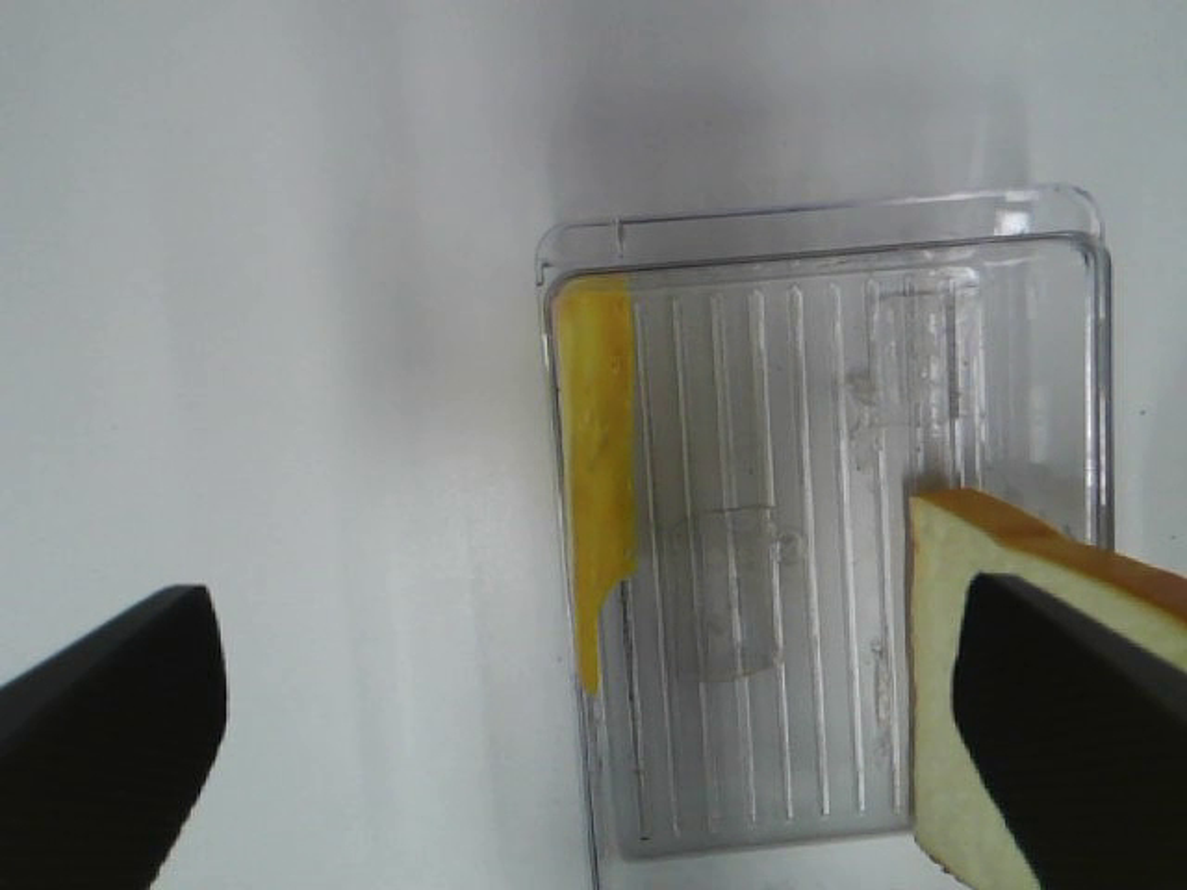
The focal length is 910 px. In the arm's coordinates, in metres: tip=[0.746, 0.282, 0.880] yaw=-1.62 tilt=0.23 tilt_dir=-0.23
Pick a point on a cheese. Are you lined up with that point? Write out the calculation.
Cheese: pixel (598, 466)
Where the gripper would land: (559, 440)
Error right in the image ~ 0.009 m
Error up in the image ~ -0.003 m
Image right, in the arm's axes = (cos(yaw), sin(yaw)) = (cos(-1.62), sin(-1.62)) = (-0.049, -0.999)
Image up, in the arm's axes = (-sin(yaw), cos(yaw)) = (0.999, -0.049)
Move = error right * image right + error up * image up = 0.009 * (-0.049, -0.999) + (-0.003) * (0.999, -0.049) = (-0.003, -0.009) m
Target = tip + move = (0.746, 0.282) + (-0.003, -0.009) = (0.743, 0.273) m
Distance to move = sqrt((-0.003)**2 + (-0.009)**2) = 0.009 m
Lined up (within 0.02 m)? 0.009 < 0.02, so yes
